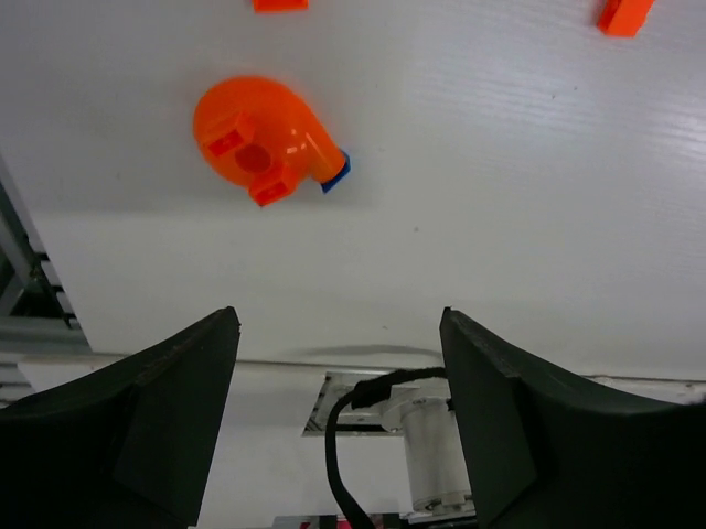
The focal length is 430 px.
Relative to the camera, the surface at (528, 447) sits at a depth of 0.074 m.
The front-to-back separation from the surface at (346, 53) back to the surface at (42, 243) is 0.076 m.
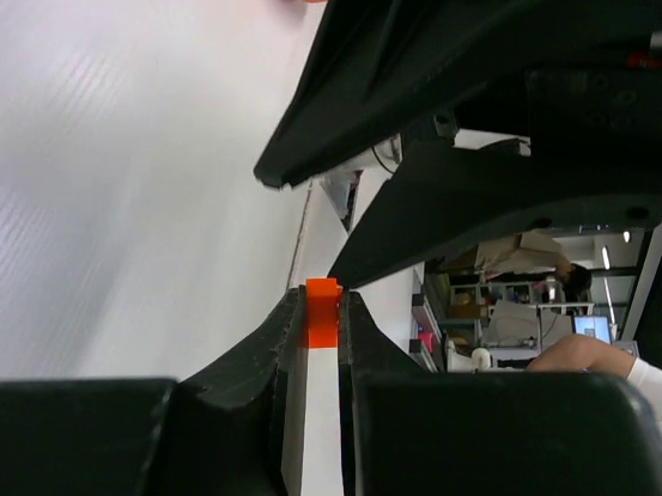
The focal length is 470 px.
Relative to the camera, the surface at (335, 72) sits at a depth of 0.146 m.
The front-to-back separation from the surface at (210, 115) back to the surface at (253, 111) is 0.065 m.
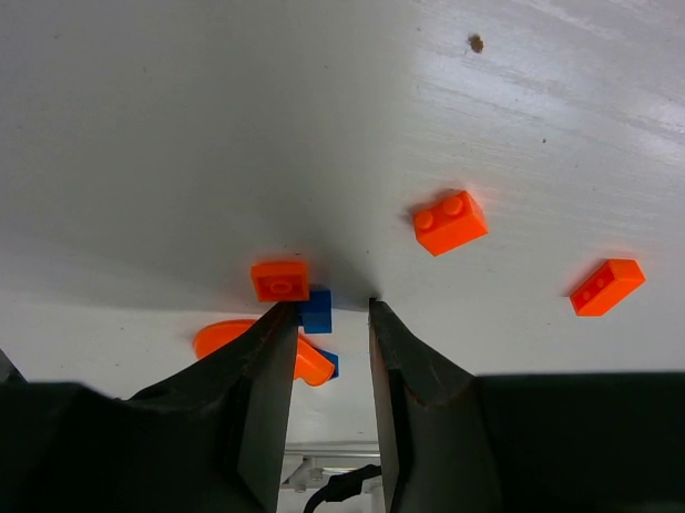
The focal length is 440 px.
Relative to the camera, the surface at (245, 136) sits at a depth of 0.090 m.
